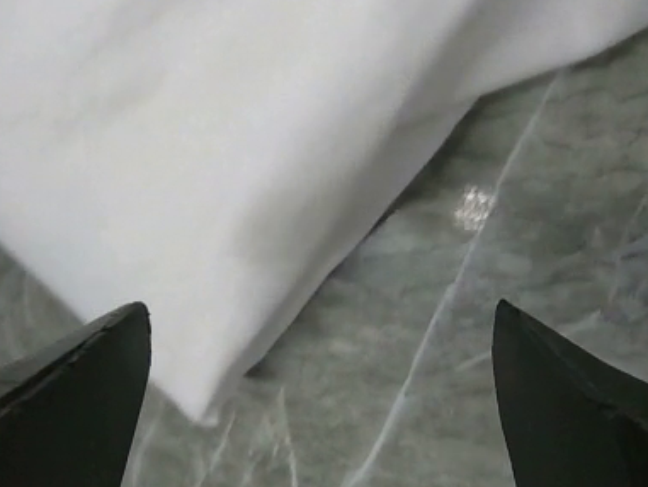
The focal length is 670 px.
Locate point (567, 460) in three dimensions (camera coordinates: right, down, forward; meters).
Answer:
(0.036, 0.032, 0.098)

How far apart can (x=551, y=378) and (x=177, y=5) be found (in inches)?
4.53

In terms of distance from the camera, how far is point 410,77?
0.14 meters

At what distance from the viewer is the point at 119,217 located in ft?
0.63

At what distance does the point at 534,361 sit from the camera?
0.12m

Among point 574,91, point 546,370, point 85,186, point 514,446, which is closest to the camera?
point 546,370

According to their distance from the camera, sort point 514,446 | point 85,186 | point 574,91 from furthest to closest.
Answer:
point 85,186, point 574,91, point 514,446

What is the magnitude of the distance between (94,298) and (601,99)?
157 millimetres

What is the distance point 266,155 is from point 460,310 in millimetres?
76

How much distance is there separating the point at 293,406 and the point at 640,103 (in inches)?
5.80

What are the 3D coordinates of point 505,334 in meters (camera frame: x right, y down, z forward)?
(0.037, 0.019, 0.136)

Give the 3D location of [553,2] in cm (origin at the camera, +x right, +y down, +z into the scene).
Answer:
(5.0, -5.3, 14.4)

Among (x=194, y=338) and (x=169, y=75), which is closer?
(x=169, y=75)

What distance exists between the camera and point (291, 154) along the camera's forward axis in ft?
0.52

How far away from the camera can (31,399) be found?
9.5cm

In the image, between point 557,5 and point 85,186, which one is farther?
point 85,186

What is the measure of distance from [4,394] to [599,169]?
0.14m

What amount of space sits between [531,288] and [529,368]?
7.1 centimetres

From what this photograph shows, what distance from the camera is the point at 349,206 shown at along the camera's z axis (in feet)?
0.57

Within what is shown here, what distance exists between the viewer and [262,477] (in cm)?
25.3

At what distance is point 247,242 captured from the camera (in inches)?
6.99

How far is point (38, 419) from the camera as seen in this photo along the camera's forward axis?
97 mm

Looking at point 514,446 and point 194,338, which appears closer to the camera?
point 514,446
